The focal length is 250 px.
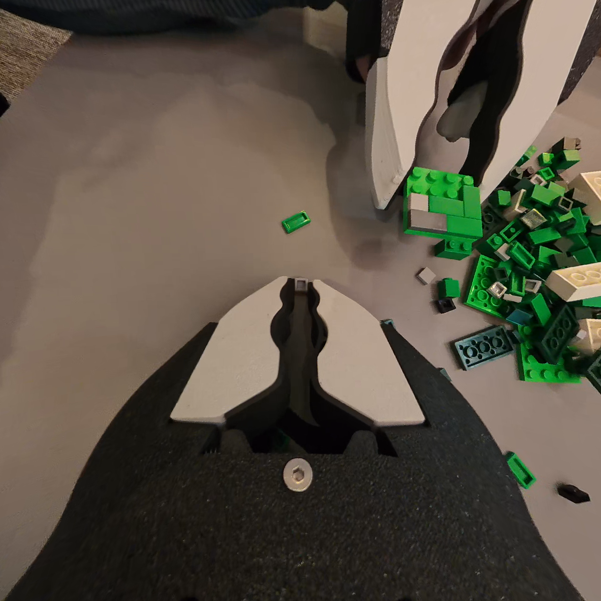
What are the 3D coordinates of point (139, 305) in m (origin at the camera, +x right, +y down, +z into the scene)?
(-0.090, 0.003, 0.141)

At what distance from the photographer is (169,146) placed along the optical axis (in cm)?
16.1

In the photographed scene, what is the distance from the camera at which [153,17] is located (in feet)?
0.53

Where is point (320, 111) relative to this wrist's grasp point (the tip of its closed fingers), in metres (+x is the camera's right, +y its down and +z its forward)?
(0.014, -0.119, 0.028)

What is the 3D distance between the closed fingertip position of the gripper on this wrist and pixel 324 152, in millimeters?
91

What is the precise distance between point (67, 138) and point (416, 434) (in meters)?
0.24

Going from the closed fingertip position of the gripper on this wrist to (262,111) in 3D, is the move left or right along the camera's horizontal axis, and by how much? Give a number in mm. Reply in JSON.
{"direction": "left", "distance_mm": 26}

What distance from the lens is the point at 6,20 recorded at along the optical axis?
1020 millimetres

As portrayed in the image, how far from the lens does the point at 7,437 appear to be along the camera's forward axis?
124 millimetres

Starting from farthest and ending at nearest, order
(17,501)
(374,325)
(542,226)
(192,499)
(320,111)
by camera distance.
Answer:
1. (320,111)
2. (542,226)
3. (17,501)
4. (374,325)
5. (192,499)

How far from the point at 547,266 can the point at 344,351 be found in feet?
0.48

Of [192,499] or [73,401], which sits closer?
[192,499]

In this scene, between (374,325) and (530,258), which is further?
(530,258)

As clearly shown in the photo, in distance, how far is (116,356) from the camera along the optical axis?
0.442 ft

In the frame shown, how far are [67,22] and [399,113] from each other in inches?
8.73

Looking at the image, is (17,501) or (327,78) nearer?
(17,501)

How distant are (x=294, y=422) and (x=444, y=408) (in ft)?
0.28

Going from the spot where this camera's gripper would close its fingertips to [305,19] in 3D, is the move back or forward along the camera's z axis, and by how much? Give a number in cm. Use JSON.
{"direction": "forward", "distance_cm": 4.3}

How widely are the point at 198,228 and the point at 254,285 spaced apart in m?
0.05

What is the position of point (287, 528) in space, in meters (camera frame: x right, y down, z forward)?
(-0.002, 0.039, 0.043)

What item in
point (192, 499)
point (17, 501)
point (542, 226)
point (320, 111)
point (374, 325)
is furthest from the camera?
point (320, 111)

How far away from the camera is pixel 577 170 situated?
0.17 metres

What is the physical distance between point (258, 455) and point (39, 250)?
17.7 centimetres

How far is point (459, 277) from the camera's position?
153 millimetres

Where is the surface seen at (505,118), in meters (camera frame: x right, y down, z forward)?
(0.086, -0.076, 0.106)

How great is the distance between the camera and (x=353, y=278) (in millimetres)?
150

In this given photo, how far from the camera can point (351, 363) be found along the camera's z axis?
79 millimetres
